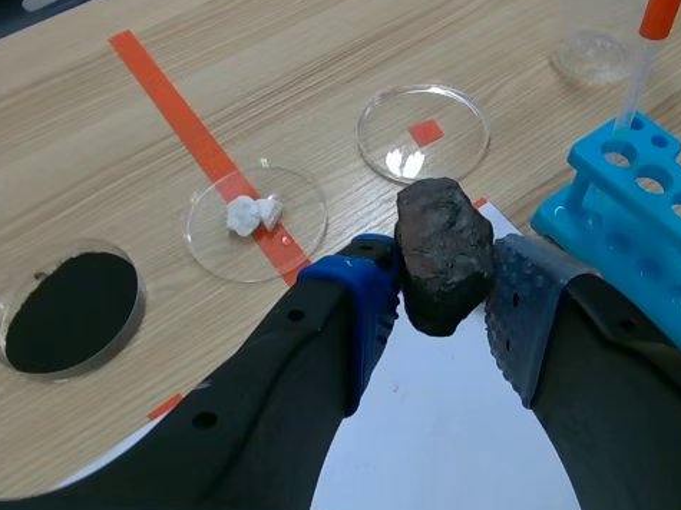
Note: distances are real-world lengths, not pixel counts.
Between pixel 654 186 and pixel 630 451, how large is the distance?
11.46 inches

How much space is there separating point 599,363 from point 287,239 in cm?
27.1

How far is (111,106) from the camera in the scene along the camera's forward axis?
43.6 centimetres

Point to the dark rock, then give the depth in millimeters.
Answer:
(443,252), 139 millimeters

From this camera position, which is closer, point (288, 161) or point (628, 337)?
point (628, 337)

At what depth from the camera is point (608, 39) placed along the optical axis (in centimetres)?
36.6

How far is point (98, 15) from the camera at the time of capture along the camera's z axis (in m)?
0.50

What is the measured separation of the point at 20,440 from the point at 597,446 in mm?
304

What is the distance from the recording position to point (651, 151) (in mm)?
274

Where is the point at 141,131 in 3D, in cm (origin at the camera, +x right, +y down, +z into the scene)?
(-14.4, -9.0, 41.9)

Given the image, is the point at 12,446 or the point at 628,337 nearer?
the point at 628,337

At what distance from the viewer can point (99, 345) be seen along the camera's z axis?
1.068ft

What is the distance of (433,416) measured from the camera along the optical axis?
0.29 metres

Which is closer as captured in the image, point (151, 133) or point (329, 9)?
point (151, 133)

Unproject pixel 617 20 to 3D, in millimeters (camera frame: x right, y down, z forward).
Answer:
(180, -153, 352)

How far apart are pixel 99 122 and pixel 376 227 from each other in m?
0.23

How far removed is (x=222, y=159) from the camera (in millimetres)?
397

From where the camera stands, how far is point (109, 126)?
0.42 metres
